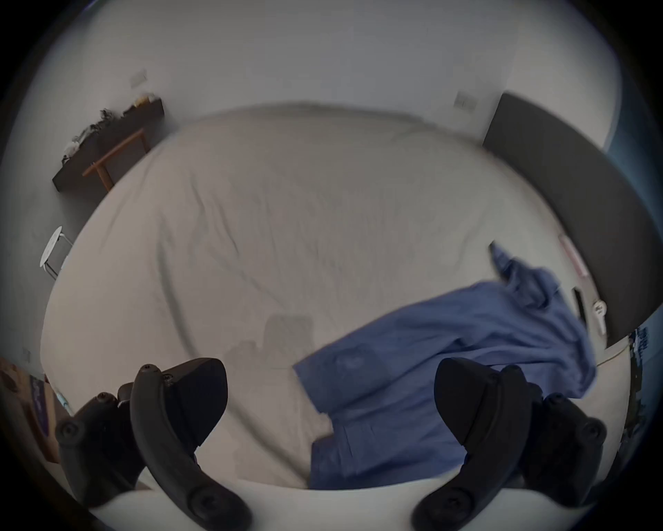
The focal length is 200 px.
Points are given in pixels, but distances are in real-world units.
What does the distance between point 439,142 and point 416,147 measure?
171mm

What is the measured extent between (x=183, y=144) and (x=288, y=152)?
1.312 feet

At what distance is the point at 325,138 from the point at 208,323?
1.553 feet

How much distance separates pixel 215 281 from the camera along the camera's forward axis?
20.2 centimetres

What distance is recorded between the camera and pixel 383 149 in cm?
42.2

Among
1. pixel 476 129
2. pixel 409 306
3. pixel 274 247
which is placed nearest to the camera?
pixel 409 306

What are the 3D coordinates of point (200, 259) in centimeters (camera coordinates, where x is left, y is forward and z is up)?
(16.8, 21.6, 0.9)

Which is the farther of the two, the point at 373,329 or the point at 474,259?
the point at 474,259

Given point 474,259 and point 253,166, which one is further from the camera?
point 253,166

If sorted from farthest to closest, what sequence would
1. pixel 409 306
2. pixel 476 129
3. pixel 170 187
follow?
pixel 476 129, pixel 170 187, pixel 409 306

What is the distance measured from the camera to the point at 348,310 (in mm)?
199

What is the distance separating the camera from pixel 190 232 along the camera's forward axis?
0.781 ft

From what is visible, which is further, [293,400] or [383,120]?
[383,120]

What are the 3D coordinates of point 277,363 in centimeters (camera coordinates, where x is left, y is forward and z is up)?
(5.0, 16.5, -9.0)

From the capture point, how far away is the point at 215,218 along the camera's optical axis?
25.5 centimetres

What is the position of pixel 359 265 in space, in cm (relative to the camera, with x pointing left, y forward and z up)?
(-3.2, 23.1, 0.1)

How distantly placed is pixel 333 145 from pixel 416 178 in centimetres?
20.5

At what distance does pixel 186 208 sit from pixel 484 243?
0.516 m

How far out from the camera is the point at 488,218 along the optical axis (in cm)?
32.0

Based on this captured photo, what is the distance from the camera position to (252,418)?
0.438 ft

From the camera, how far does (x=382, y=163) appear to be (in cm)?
37.6

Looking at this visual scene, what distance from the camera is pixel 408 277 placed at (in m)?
0.227

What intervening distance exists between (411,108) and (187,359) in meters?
1.386
